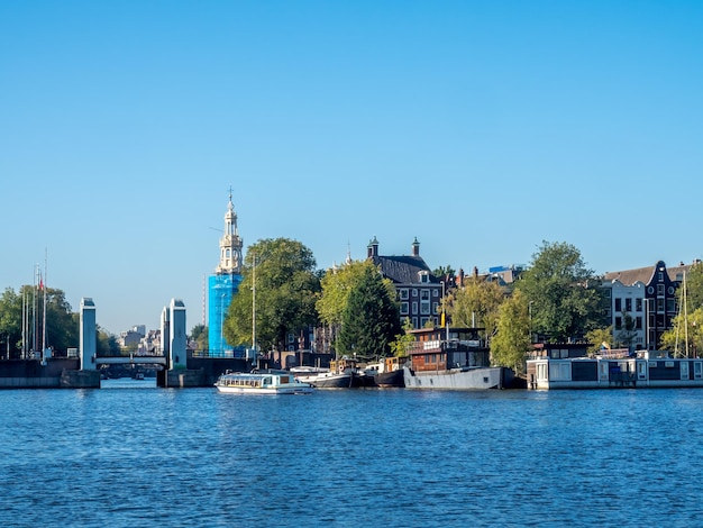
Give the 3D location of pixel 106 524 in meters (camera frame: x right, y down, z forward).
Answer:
(-8.77, 9.30, 45.06)

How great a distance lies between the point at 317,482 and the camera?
2179 inches

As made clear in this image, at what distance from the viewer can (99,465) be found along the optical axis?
205ft

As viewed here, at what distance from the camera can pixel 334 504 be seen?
48969 millimetres

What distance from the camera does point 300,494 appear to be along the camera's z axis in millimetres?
51750

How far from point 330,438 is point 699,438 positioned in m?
21.8

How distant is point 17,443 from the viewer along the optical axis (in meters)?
75.1

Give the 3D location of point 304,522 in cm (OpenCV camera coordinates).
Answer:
(-167, 926, 4509)

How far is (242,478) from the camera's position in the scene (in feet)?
187

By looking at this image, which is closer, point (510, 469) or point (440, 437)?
point (510, 469)

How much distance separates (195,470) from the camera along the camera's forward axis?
60062 millimetres

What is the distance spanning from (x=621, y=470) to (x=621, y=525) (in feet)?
48.6

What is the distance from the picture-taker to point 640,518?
150 feet

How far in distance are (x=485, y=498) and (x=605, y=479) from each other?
8026mm

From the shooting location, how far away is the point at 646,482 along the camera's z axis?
54656 millimetres

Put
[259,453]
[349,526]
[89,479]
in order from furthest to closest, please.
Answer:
[259,453], [89,479], [349,526]

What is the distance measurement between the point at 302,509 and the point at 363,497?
144 inches

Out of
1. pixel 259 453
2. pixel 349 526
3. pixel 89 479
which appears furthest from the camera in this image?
pixel 259 453

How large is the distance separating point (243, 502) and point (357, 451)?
751 inches

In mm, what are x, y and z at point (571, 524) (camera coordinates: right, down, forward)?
(7737, 9161, 44406)

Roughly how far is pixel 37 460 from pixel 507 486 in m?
25.6

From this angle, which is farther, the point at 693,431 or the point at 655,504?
the point at 693,431
